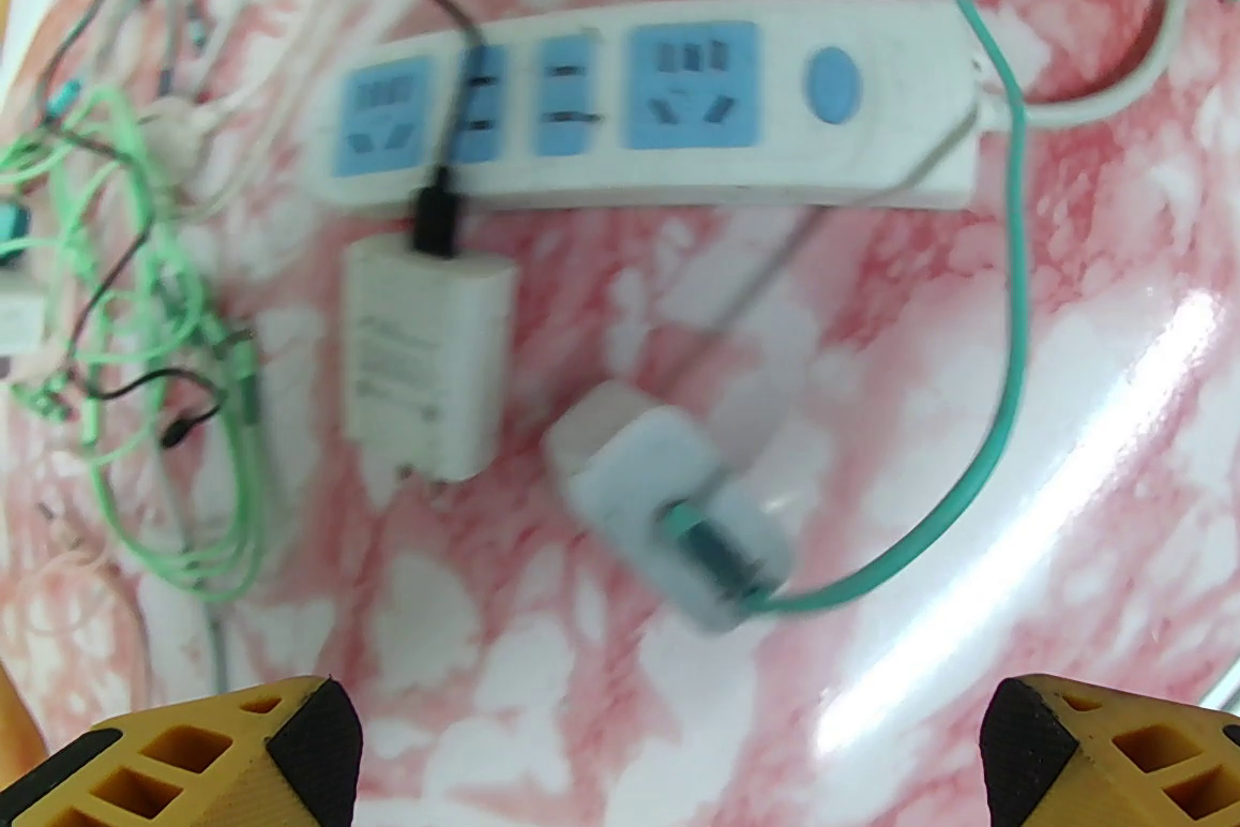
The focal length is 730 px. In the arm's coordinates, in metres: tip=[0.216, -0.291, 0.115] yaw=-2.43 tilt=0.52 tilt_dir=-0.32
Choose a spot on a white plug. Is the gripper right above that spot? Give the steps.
White plug: at (669, 496)
Going straight down, the gripper lands at: (696, 600)
Gap right in the picture ≈ -0.006 m
Gap up in the picture ≈ 0.021 m
Picture right, in the arm's axes = (cos(yaw), sin(yaw)) = (cos(-2.43), sin(-2.43)) = (-0.757, -0.653)
Picture up, in the arm's axes = (-sin(yaw), cos(yaw)) = (0.653, -0.757)
Move = gap right × picture right + gap up × picture up = -0.006 × (-0.757, -0.653) + 0.021 × (0.653, -0.757) = (0.018, -0.012) m
New position = tip + move = (0.216, -0.291) + (0.018, -0.012) = (0.234, -0.303) m
Distance to move = √(0.018² + (-0.012)²) = 0.022 m
Lined up (within 0.02 m)? 0.022 ≥ 0.02, so no
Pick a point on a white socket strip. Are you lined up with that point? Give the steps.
White socket strip: at (687, 111)
Going straight down, the gripper lands at: (696, 600)
Gap right in the picture ≈ -0.008 m
Gap up in the picture ≈ 0.106 m
Picture right, in the arm's axes = (cos(yaw), sin(yaw)) = (cos(-2.43), sin(-2.43)) = (-0.757, -0.653)
Picture up, in the arm's axes = (-sin(yaw), cos(yaw)) = (0.653, -0.757)
Move = gap right × picture right + gap up × picture up = -0.008 × (-0.757, -0.653) + 0.106 × (0.653, -0.757) = (0.075, -0.075) m
New position = tip + move = (0.216, -0.291) + (0.075, -0.075) = (0.291, -0.366) m
Distance to move = √(0.075² + (-0.075)²) = 0.106 m
Lined up (within 0.02 m)? 0.106 ≥ 0.02, so no
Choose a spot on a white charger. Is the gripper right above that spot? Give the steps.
White charger: at (426, 363)
Going straight down, the gripper lands at: (696, 600)
Gap right in the picture ≈ -0.076 m
Gap up in the picture ≈ 0.045 m
Picture right, in the arm's axes = (cos(yaw), sin(yaw)) = (cos(-2.43), sin(-2.43)) = (-0.757, -0.653)
Picture up, in the arm's axes = (-sin(yaw), cos(yaw)) = (0.653, -0.757)
Move = gap right × picture right + gap up × picture up = -0.076 × (-0.757, -0.653) + 0.045 × (0.653, -0.757) = (0.087, 0.016) m
New position = tip + move = (0.216, -0.291) + (0.087, 0.016) = (0.303, -0.275) m
Distance to move = √(0.087² + 0.016²) = 0.088 m
Lined up (within 0.02 m)? 0.088 ≥ 0.02, so no
